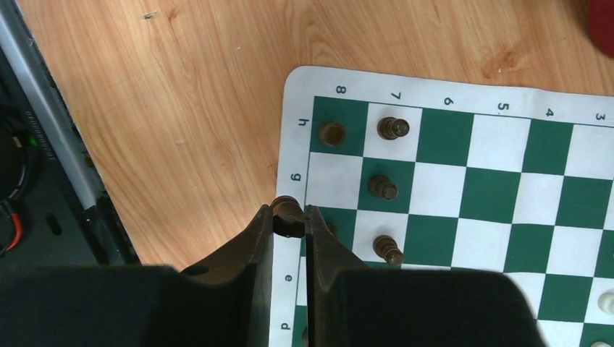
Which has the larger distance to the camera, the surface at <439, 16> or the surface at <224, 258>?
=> The surface at <439, 16>
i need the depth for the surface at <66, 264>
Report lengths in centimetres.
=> 20.7cm
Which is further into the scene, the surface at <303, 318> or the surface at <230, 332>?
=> The surface at <303, 318>
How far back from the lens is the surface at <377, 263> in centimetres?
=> 22.4cm
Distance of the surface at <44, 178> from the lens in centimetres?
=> 20.0cm
